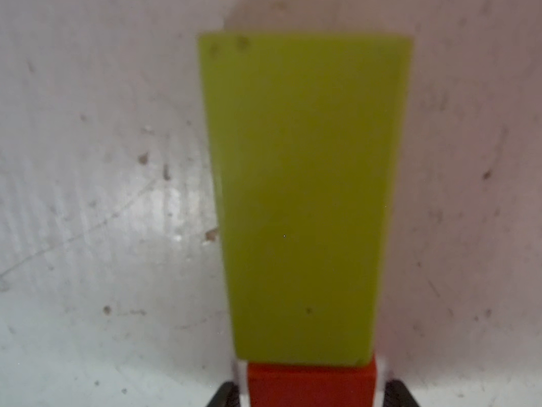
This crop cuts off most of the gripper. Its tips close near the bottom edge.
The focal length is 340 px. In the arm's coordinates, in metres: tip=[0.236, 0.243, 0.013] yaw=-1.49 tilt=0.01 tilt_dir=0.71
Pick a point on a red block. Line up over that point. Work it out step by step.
Red block: pixel (309, 404)
Where the gripper would land: (319, 400)
Gap right in the image ≈ -0.002 m
Gap up in the image ≈ 0.010 m
Image right, in the arm's axes = (cos(yaw), sin(yaw)) = (cos(-1.49), sin(-1.49)) = (0.081, -0.997)
Image up, in the arm's axes = (-sin(yaw), cos(yaw)) = (0.997, 0.081)
Move = gap right * image right + gap up * image up = -0.002 * (0.081, -0.997) + 0.010 * (0.997, 0.081) = (0.010, 0.003) m
Target = tip + move = (0.236, 0.243) + (0.010, 0.003) = (0.246, 0.246) m
Length of the move = sqrt(0.010^2 + 0.003^2) = 0.010 m
Already lined up (within 0.02 m)? 0.010 < 0.02, so yes
